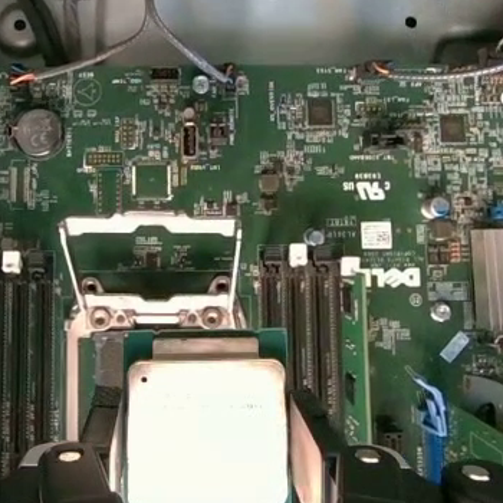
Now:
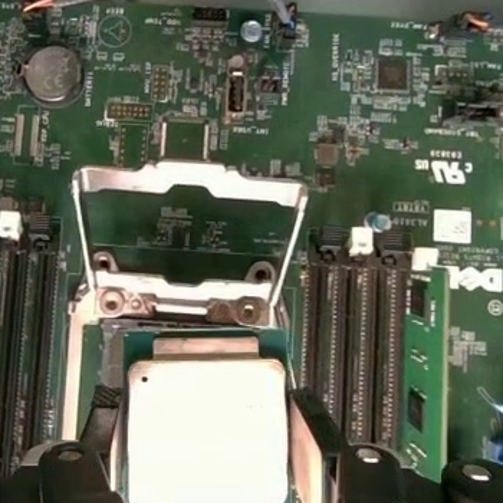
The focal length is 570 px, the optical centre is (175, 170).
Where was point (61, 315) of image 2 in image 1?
[59, 332]
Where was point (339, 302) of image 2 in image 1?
[287, 305]
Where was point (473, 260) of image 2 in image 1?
[395, 262]
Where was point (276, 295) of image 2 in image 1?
[231, 303]
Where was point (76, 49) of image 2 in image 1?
[56, 110]
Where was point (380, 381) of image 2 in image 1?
[323, 367]
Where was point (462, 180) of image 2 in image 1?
[382, 196]
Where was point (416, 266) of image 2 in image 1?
[343, 272]
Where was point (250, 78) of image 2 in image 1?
[202, 124]
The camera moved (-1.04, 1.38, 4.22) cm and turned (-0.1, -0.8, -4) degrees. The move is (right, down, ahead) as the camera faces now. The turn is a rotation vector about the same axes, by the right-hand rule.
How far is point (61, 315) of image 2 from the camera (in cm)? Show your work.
In image 1: (59, 332)
Lens distortion: small
Corrected for the turn = (59, 332) rotated by (0.1, 0.8, 4) degrees = (56, 322)
Disparity in y = 322 - 315 = 7 px, too small to triangulate
Estimated depth: about 19.7 cm
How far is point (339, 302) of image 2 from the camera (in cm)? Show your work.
In image 1: (287, 305)
Lens distortion: small
Corrected for the turn = (287, 305) rotated by (0.1, 0.8, 4) degrees = (286, 312)
Disparity in x = 286 - 339 = -53 px
Pixels from centre = 286 - 175 = 111 px
Depth = (focal length * move right - pixels from centre * move ahead) / disparity = (570 * (-1.04) - 111 * 4.22) / (-53) = (-592.8 - 468.42) / (-53) = -1061.22 / (-53) = 20.0 cm
